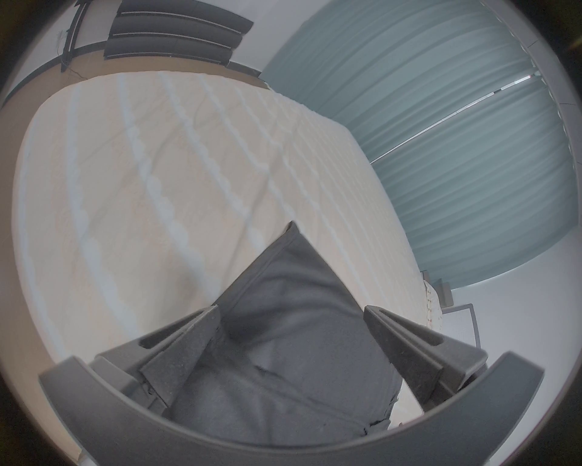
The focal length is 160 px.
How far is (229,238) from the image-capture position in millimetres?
163

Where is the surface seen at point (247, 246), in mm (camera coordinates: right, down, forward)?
(-48, 15, 174)

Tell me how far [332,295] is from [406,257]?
87.5cm

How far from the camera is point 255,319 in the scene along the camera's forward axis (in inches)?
5.71

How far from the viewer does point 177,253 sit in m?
0.123

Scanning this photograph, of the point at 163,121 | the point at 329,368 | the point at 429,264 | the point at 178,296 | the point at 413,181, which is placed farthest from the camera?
the point at 429,264

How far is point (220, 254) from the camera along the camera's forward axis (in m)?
0.150

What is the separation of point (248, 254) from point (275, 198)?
0.100 meters

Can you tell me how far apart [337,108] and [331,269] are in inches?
63.52

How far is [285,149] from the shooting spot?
11.84 inches

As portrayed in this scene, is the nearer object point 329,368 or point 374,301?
point 329,368

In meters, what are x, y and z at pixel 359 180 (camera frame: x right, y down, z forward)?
(0.284, -0.217, 0.595)

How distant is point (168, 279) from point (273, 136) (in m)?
0.307

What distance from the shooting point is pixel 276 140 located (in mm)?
292

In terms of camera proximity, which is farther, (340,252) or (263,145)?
(340,252)

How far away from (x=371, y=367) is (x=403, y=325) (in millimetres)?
321

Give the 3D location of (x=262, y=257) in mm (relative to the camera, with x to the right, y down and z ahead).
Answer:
(-32, 28, 179)

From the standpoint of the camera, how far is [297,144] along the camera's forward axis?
0.346 m

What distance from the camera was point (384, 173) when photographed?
1.238 meters

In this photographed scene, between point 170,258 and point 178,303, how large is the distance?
0.040 meters

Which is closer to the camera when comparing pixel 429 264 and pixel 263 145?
pixel 263 145

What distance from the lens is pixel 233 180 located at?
0.191 m

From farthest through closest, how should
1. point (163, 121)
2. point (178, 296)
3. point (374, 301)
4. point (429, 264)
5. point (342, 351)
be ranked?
point (429, 264) → point (374, 301) → point (342, 351) → point (163, 121) → point (178, 296)
